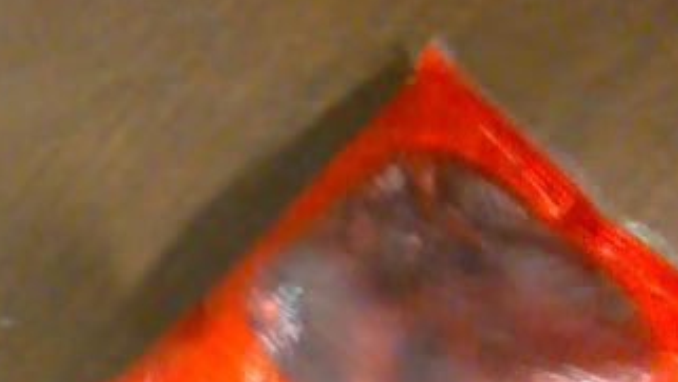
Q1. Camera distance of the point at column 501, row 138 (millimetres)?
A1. About 194mm from the camera.

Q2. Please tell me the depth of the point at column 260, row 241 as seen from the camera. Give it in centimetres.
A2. That's 20.6cm.

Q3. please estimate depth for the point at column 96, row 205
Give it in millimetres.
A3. Somewhere near 212mm.

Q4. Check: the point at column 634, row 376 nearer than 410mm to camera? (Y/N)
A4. Y

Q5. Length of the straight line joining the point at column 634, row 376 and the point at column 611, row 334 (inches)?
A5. 0.5in or so.

